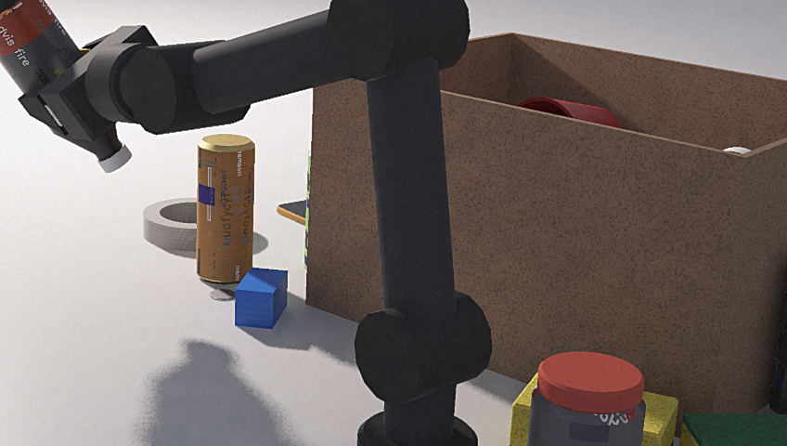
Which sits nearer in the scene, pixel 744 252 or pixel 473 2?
pixel 744 252

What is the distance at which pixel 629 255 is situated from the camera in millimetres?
997

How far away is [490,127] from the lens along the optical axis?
1053 millimetres

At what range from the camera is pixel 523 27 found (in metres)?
2.829

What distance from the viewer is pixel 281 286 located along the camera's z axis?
1186mm

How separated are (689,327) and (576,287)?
96 mm

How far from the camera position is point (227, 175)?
1226 mm

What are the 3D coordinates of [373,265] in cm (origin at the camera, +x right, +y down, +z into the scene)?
(-1.7, 3.6, 116.1)

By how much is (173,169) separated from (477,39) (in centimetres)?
47.8

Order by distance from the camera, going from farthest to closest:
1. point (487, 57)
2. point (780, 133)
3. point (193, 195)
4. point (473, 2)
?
point (473, 2) → point (193, 195) → point (487, 57) → point (780, 133)

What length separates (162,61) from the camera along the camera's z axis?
93.4 centimetres

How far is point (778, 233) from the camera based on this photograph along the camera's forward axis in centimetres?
100.1

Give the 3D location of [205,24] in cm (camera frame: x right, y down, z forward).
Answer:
(-37.0, -39.0, 265.2)

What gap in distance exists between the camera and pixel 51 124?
1120 millimetres

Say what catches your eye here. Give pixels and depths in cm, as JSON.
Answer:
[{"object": "jar", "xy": [587, 401], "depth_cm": 82.1}, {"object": "block", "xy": [261, 297], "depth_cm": 115.5}]

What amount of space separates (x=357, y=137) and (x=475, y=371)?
0.314 m

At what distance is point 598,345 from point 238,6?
6.614 feet

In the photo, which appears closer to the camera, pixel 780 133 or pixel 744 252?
pixel 744 252
